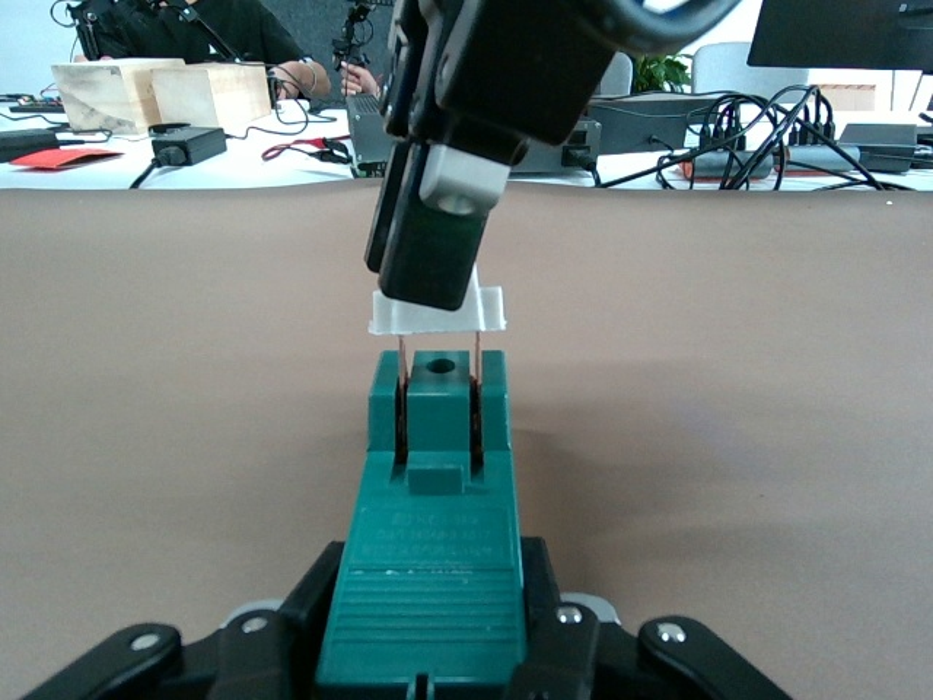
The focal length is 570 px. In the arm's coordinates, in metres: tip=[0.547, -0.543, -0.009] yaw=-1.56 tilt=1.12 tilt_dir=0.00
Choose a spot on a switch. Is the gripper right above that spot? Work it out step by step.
Switch: pixel (439, 480)
Going straight down, the gripper lands at: (435, 569)
Error right in the image ≈ 0.001 m
Error up in the image ≈ 0.004 m
Image right, in the arm's axes = (cos(yaw), sin(yaw)) = (cos(-1.56), sin(-1.56)) = (0.011, -1.000)
Image up, in the arm's axes = (-sin(yaw), cos(yaw)) = (1.000, 0.011)
Move = error right × image right + error up × image up = 0.001 × (0.011, -1.000) + 0.004 × (1.000, 0.011) = (0.004, -0.001) m
Goal = tip + move = (0.547, -0.543) + (0.004, -0.001) = (0.551, -0.544) m
Distance to move = √(0.004² + (-0.001)²) = 0.004 m
Lined up (within 0.02 m)? 0.004 < 0.02, so yes
